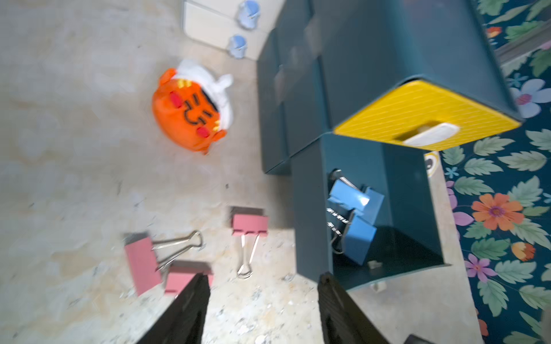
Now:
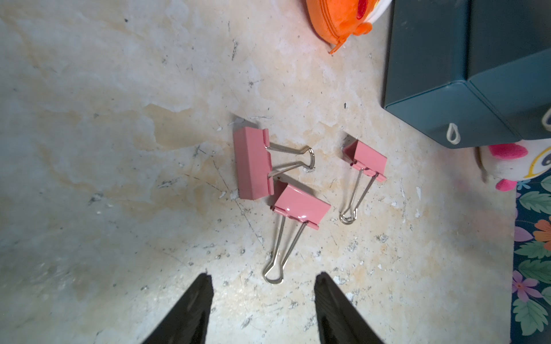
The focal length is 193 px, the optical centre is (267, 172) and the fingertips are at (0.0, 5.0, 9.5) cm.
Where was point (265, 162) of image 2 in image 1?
[152, 261]
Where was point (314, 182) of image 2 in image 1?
[207, 255]
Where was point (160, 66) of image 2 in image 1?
[60, 223]
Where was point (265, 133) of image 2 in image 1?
[148, 240]
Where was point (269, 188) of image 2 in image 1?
[156, 280]
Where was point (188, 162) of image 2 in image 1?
[89, 281]
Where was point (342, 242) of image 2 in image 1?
[244, 295]
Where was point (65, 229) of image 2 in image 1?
out of view
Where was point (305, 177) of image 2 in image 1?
[197, 255]
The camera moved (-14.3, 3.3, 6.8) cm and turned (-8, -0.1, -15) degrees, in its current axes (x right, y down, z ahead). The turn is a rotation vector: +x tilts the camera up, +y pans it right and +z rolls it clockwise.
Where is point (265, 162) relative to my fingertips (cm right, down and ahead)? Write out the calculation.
Same point in image 1: (152, 261)
Lens distortion: small
With the camera's turn undone = (152, 261) rotated by (8, 0.1, 15) degrees = (142, 200)
Shift in x = 142 − 265 = -123 px
Pixels from centre = 142 − 267 = -125 px
Depth = (focal length × move right − pixels from centre × move ahead) ÷ shift = (193 × (-14.3) − (-125) × 6.8) ÷ (-123) = (-2759.9 − (-850)) ÷ (-123) = -1909.9 ÷ (-123) = 15.5 cm
Right of the camera = (x − centre x) × depth ÷ focal length = (265 − 267) × 15.5 ÷ 193 = -0.2 cm
Down from the camera = (y − centre y) × depth ÷ focal length = (162 − 172) × 15.5 ÷ 193 = -0.8 cm
Offset = (right, down, depth) − fingertips = (-0.2, -0.8, 15.5) − (0.0, 5.0, 9.5) = (-0.2, -5.8, 6.0) cm
Would the fingertips close on that exact spot? no
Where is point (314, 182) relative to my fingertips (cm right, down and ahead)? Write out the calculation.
Same point in image 1: (207, 255)
Lens distortion: small
With the camera's turn undone = (207, 255) rotated by (8, 0.1, 15) degrees = (195, 208)
Shift in x = 195 − 314 = -119 px
Pixels from centre = 195 − 267 = -72 px
Depth = (focal length × move right − pixels from centre × move ahead) ÷ shift = (193 × (-14.3) − (-72) × 6.8) ÷ (-119) = (-2759.9 − (-489.6)) ÷ (-119) = -2270.3 ÷ (-119) = 19.1 cm
Right of the camera = (x − centre x) × depth ÷ focal length = (314 − 267) × 19.1 ÷ 193 = 4.7 cm
Down from the camera = (y − centre y) × depth ÷ focal length = (182 − 172) × 19.1 ÷ 193 = 1.0 cm
Offset = (right, down, depth) − fingertips = (4.7, 1.0, 19.1) − (0.0, 5.0, 9.5) = (4.7, -4.0, 9.6) cm
Would the fingertips close on that exact spot? no
